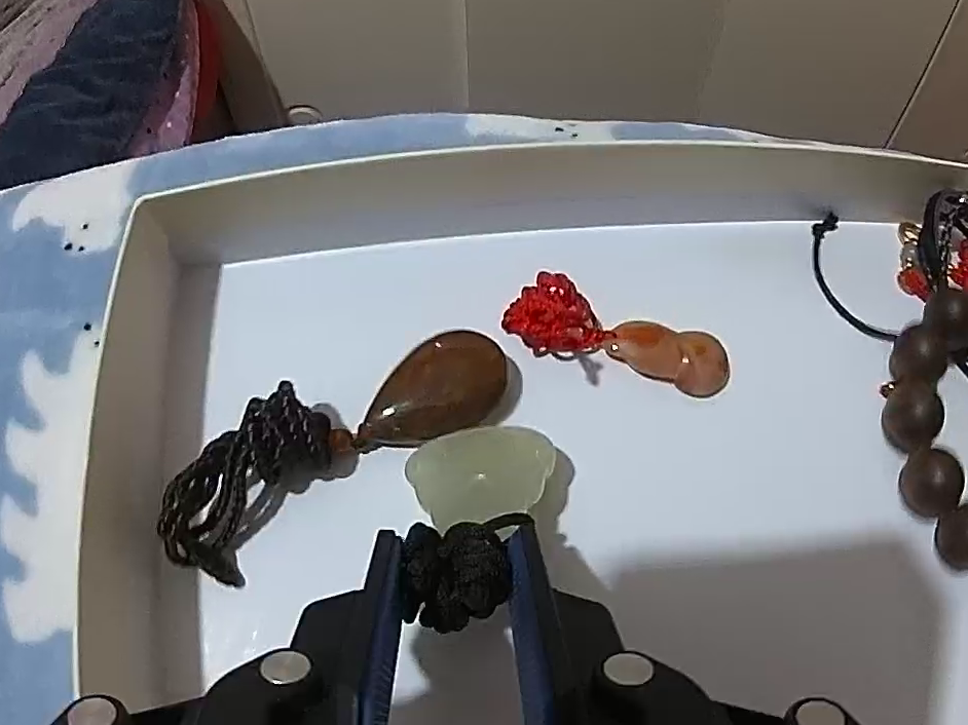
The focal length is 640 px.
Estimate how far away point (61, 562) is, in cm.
14.4
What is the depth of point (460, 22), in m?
0.82
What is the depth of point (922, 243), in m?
0.17
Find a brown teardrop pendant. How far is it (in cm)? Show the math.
Location: (445, 385)
Edge pixels: (368, 410), (507, 363)
Size in pixels = sqrt((507 - 368)^2 + (410 - 363)^2) = 147 px
Actual size ≈ 3.6 cm
Distance from the camera = focal length * actual size / size in pixels = 640 * 3.6 / 147 = 15.7 cm
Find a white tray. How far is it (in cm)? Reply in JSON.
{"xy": [748, 543], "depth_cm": 14.4}
